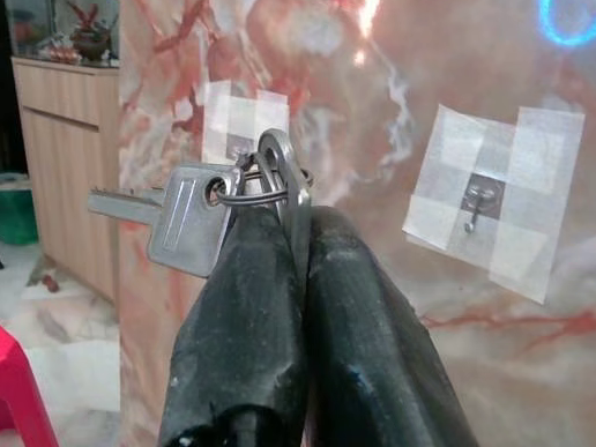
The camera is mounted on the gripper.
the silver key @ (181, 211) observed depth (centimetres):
11
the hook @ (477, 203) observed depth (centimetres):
30
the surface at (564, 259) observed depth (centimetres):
28
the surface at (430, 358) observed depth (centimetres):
6
